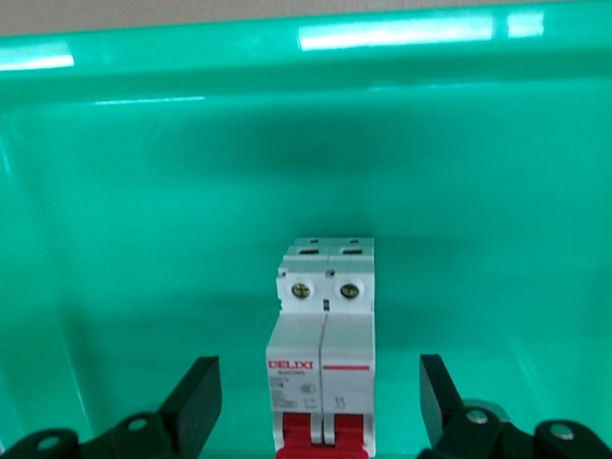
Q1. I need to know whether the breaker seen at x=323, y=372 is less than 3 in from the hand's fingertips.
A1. yes

